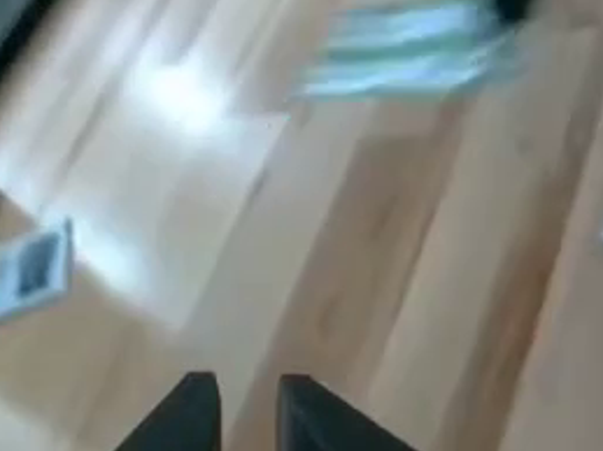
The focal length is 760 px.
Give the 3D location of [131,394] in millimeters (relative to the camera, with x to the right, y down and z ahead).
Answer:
(-67, 66, 287)

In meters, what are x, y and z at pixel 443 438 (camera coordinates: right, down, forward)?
(0.040, 0.062, 0.222)

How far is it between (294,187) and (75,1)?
0.326 metres

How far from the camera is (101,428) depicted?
0.282m

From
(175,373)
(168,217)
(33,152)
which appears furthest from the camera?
(33,152)

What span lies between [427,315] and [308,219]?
7.1 cm

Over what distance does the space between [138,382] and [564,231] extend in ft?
0.529

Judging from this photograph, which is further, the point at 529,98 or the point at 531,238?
the point at 529,98

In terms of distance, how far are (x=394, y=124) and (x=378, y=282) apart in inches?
2.99

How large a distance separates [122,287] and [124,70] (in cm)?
17.4

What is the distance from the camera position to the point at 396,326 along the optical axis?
0.253 m

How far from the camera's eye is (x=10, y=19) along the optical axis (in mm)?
544

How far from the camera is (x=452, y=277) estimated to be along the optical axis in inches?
10.04

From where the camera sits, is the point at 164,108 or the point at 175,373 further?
the point at 164,108

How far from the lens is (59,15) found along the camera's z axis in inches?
21.84

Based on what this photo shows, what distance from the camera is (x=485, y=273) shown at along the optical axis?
25.1cm

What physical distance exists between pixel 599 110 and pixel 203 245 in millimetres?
155

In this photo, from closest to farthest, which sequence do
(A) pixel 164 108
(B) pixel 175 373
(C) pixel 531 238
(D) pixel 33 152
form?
(C) pixel 531 238 → (B) pixel 175 373 → (A) pixel 164 108 → (D) pixel 33 152

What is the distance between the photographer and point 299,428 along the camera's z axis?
87 mm

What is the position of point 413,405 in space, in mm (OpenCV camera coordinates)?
(33, 55, 232)

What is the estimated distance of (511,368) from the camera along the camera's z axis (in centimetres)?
22.7

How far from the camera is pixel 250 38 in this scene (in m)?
0.405

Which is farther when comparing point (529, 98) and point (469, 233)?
point (529, 98)
